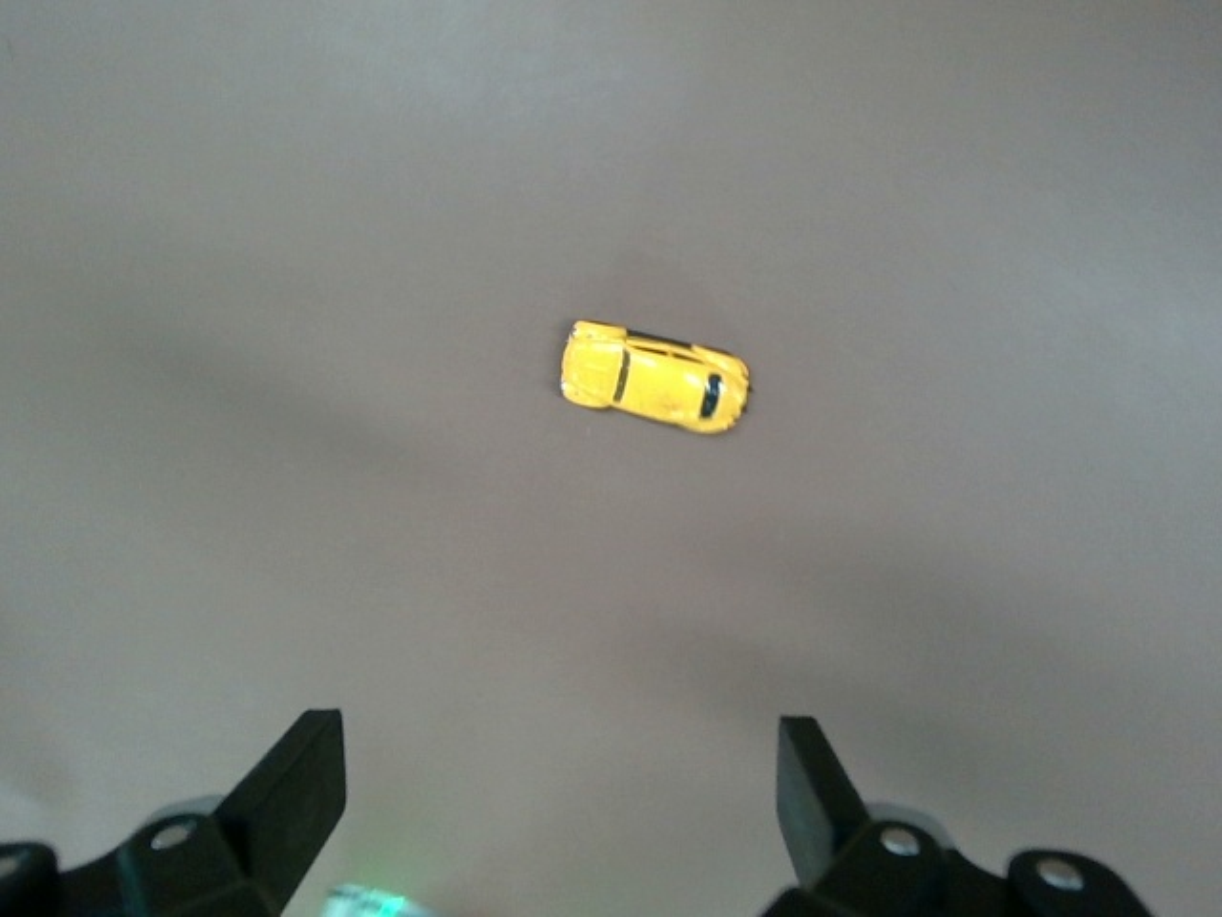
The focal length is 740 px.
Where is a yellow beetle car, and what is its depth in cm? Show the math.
Position in the image: (694, 386)
Endpoints: (563, 358), (746, 398)
Size in pixels = sqrt((746 - 563)^2 + (398 - 358)^2) = 187 px
True size: about 10.5 cm
Depth = focal length * true size / size in pixels = 740 * 10.5 / 187 = 41.6 cm
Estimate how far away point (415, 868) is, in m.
0.539
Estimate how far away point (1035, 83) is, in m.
0.374
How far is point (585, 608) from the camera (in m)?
0.474
